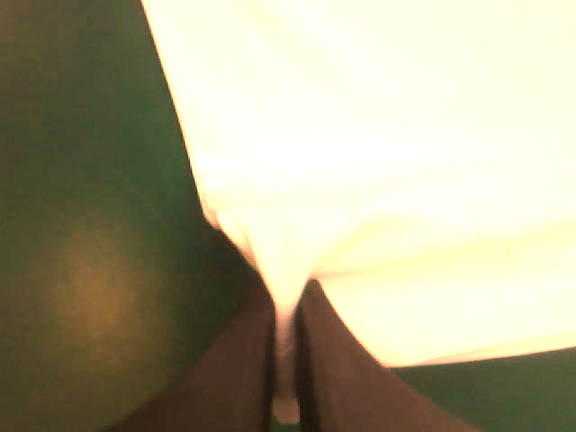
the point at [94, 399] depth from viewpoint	16.6 cm.
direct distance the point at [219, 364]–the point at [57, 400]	12.5 cm.
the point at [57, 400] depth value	16.7 cm.
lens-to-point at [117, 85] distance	16.1 cm.
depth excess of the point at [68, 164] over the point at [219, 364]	8.6 cm.
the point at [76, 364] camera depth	16.6 cm.
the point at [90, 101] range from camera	16.2 cm.
